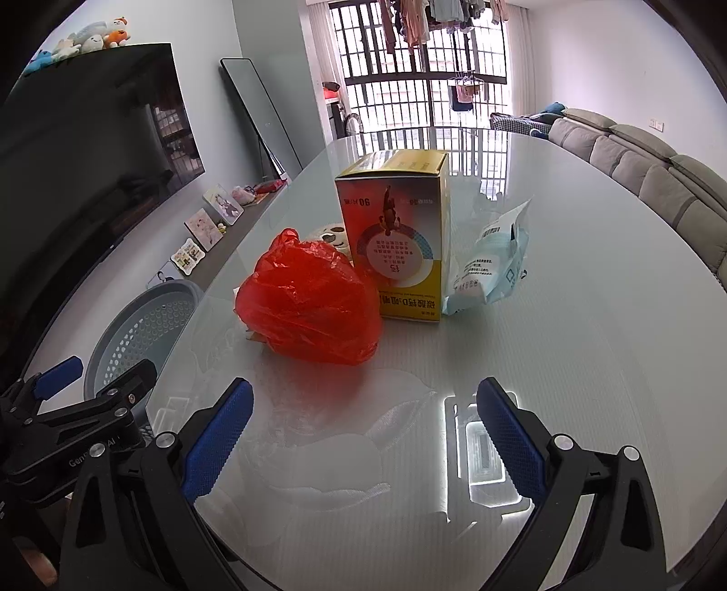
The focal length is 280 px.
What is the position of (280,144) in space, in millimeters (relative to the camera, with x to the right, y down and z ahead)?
(-662, -1309, 1856)

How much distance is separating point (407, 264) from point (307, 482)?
0.521 ft

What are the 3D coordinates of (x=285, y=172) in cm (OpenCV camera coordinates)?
(-61.5, -107.1, 191.8)

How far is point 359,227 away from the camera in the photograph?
0.18 m

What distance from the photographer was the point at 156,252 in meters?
0.98

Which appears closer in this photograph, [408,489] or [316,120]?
[408,489]

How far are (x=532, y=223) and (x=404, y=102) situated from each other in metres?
4.00

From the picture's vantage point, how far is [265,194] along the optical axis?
5.399ft

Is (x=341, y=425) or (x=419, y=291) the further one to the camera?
(x=419, y=291)

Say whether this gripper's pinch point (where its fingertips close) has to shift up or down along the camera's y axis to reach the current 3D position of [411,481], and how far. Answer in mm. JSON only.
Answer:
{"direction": "down", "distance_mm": 64}

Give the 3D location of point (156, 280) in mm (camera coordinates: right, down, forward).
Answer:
(-848, -123, 902)

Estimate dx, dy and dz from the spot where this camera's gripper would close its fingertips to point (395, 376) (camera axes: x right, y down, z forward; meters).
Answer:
(0.021, 0.011, 0.067)

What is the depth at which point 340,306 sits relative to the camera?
0.446 ft

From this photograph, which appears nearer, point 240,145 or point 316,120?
point 240,145

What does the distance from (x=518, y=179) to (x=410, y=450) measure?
0.52m

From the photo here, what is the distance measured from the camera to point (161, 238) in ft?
3.29

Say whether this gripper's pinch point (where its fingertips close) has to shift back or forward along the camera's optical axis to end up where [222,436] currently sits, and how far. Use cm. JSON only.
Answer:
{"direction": "back", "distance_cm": 4.9}

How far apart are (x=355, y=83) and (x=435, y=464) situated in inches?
167.38

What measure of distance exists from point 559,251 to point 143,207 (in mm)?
1294

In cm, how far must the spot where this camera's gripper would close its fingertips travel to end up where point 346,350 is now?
2.9

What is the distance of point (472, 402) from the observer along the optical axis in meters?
0.17

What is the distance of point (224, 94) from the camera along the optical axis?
1325 mm

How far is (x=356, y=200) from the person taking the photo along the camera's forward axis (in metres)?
0.17

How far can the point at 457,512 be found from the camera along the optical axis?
4.82 inches

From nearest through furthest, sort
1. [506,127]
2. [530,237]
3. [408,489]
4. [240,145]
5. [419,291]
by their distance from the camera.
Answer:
1. [408,489]
2. [419,291]
3. [530,237]
4. [240,145]
5. [506,127]

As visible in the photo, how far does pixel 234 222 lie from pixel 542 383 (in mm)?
1584

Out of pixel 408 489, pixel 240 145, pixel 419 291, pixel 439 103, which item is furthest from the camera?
pixel 439 103
